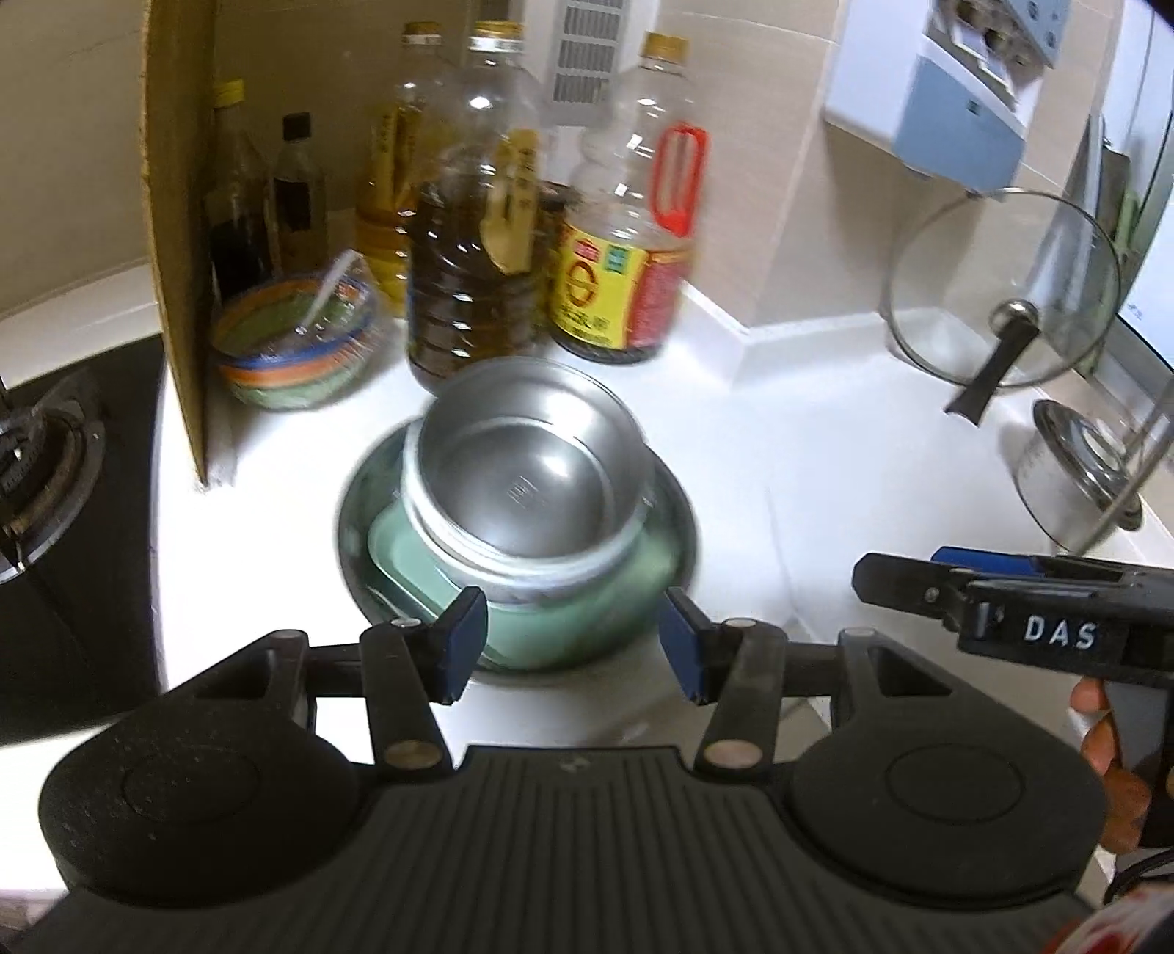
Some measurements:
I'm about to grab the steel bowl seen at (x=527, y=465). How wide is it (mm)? Something like 118 mm.
